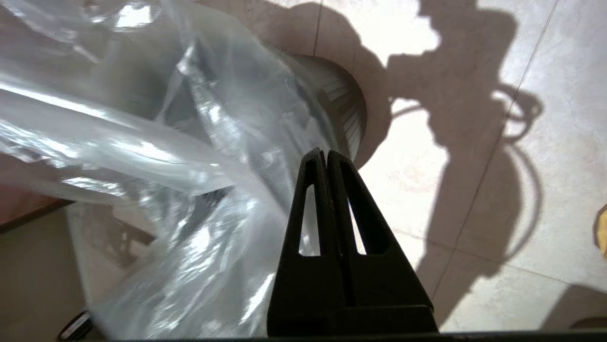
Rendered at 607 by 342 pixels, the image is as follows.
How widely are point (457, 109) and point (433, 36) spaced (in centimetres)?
11.0

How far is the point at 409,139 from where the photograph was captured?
497mm

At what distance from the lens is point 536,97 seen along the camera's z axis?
40.3 cm

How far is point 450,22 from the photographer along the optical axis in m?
0.412

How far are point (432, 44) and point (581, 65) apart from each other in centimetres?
17.7

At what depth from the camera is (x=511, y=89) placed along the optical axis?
41.1 centimetres

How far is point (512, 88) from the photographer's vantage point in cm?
41.0

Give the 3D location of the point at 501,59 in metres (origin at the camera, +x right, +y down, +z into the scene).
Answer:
(0.264, -0.150, 0.402)

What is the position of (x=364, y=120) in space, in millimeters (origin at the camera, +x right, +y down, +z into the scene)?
(98, -82, 491)

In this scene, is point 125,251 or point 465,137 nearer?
point 465,137

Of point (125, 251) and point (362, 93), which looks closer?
point (362, 93)

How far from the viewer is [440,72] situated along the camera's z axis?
0.439 meters

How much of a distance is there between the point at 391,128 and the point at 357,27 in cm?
16.6

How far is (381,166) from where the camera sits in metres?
0.533

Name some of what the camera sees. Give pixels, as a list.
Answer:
- bag (142, 142)

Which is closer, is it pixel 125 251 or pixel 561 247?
pixel 561 247

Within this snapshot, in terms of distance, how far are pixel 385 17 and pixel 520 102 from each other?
8.73 inches

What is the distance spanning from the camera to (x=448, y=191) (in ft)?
1.652
